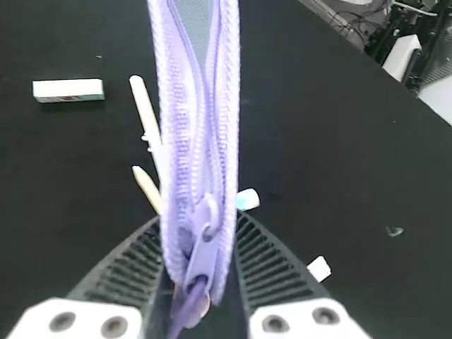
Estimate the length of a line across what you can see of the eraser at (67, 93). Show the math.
Physical span ≈ 2.2 cm
Edges: (67, 80), (68, 102)
Span in the image = sqrt((68 - 67)^2 + (102 - 80)^2) = 22 px
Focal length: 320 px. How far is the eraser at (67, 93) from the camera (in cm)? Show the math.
Distance = focal length * physical span / span in the image = 320 * 2.2 / 22 = 32.0 cm
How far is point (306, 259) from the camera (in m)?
0.355
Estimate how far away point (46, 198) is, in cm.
30.7
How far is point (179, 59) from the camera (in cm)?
9.2
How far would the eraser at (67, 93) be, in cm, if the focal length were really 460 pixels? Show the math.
Distance = focal length * physical span / span in the image = 460 * 2.2 / 22 = 46.0 cm
